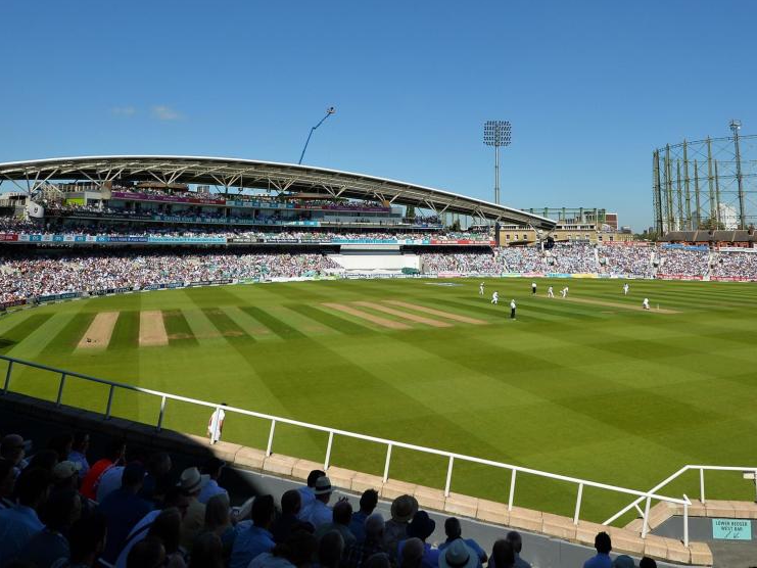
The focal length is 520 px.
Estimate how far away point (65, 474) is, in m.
4.285
